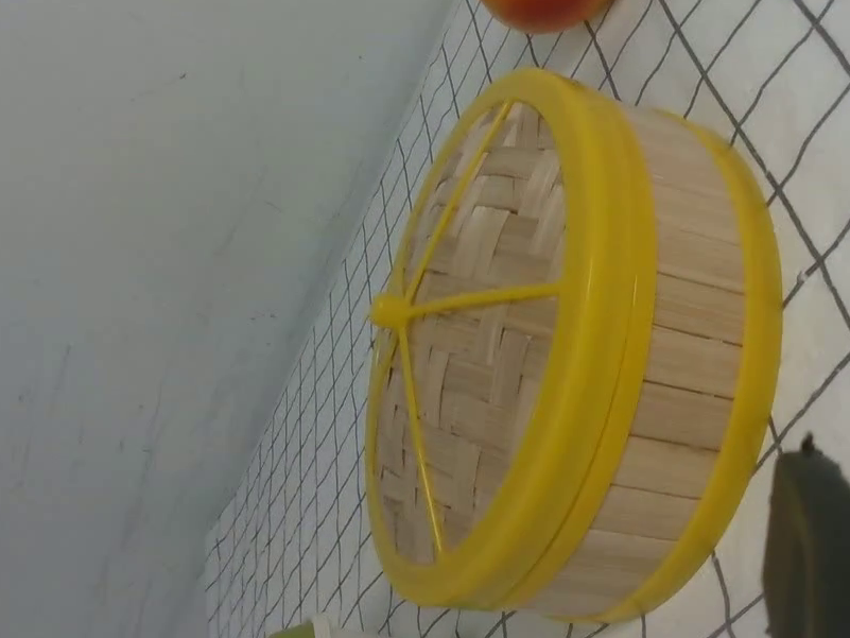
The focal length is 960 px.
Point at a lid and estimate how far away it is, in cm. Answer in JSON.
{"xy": [478, 317], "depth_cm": 36.6}
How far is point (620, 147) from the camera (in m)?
0.348
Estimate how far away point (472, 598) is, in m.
0.359
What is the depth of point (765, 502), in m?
0.322
